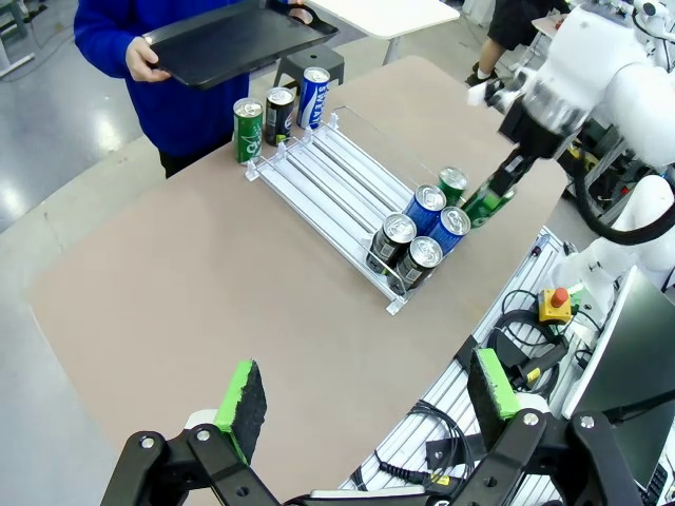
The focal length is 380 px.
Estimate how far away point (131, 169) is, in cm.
168.7
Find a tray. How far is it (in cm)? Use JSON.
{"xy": [339, 185], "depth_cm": 73.4}
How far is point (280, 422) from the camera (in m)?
0.524
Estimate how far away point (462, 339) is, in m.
0.641
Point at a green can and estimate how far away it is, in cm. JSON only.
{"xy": [247, 110], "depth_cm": 61.4}
